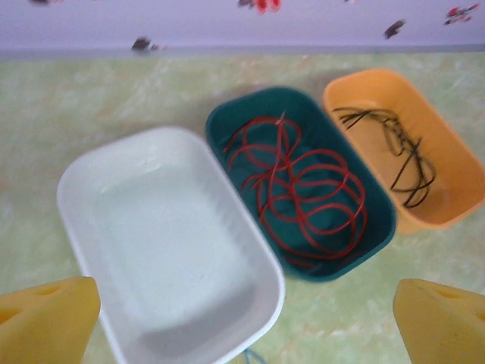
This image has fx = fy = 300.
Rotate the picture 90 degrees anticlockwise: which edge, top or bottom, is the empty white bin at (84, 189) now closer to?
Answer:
bottom
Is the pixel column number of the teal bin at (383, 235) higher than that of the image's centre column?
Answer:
yes
